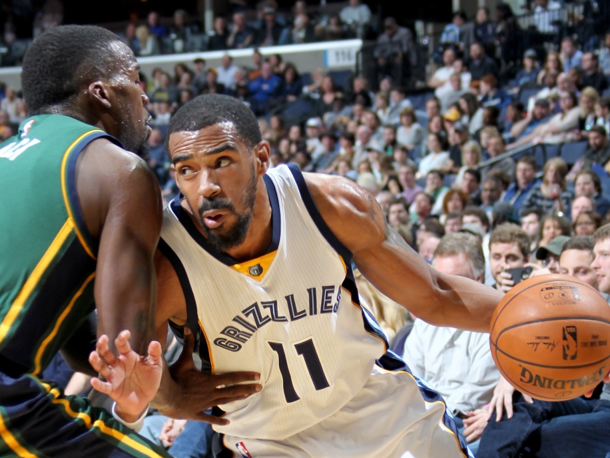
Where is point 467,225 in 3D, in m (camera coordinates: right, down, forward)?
(1.31, -0.03, 5.80)

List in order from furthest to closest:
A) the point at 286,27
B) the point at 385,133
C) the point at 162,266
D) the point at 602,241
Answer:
the point at 286,27 > the point at 385,133 > the point at 602,241 > the point at 162,266

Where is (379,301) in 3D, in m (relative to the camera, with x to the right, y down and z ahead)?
(0.50, 0.49, 4.85)

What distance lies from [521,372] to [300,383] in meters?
0.74

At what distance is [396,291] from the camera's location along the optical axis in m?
2.63

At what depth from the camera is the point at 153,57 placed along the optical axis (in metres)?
16.7

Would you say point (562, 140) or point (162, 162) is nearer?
point (562, 140)

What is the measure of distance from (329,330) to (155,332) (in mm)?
678

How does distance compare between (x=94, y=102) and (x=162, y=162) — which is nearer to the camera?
(x=94, y=102)

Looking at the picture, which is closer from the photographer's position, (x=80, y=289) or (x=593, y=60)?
(x=80, y=289)

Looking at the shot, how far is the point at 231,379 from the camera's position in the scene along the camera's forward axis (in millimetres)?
2416

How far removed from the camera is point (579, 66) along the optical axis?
1012 cm

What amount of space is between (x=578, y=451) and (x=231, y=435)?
1704 mm

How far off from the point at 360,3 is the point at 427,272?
45.4 ft

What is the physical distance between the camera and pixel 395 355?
2.71 metres

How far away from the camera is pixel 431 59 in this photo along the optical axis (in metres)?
13.3

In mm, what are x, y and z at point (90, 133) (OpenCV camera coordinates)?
(-587, -263, 1982)

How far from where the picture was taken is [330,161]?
36.7 feet

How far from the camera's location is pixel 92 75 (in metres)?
2.18

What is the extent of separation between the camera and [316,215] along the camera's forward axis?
2.43 meters

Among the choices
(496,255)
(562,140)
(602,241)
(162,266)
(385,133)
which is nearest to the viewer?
(162,266)

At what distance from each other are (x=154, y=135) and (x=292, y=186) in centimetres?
1101

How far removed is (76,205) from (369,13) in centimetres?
1421
